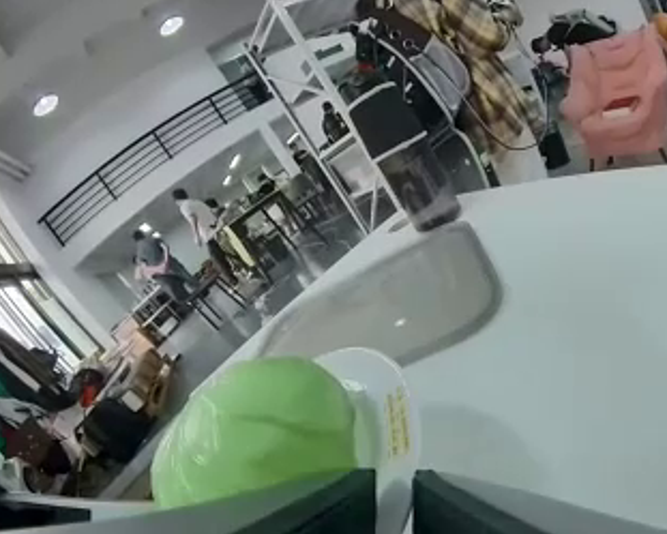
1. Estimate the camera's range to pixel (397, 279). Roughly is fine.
Around 16 in
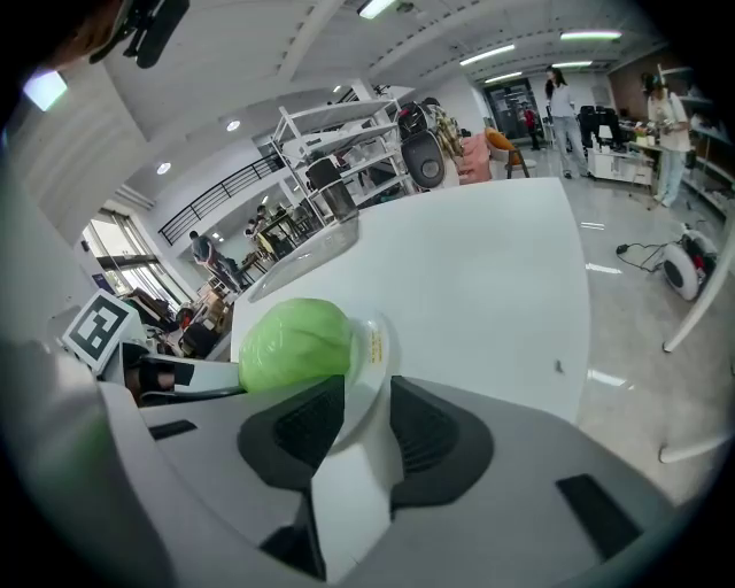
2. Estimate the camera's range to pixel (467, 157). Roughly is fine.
Around 63 in
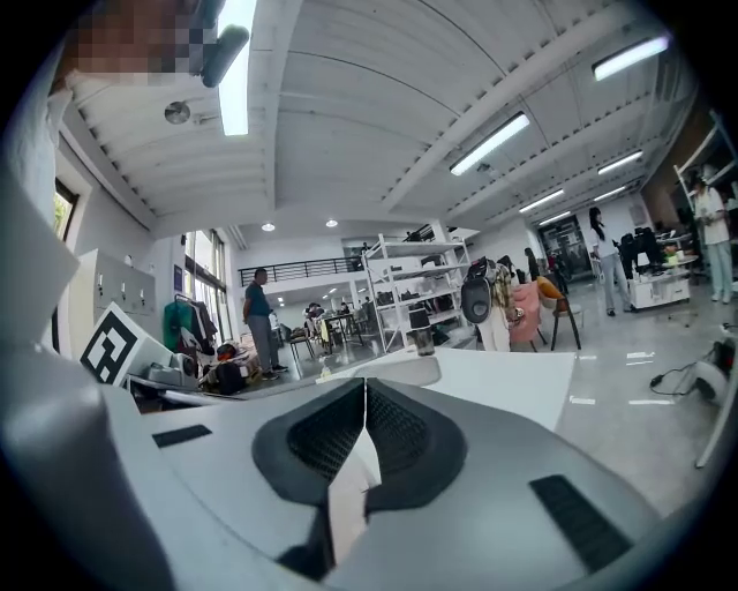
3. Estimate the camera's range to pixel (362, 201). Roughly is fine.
Around 115 in
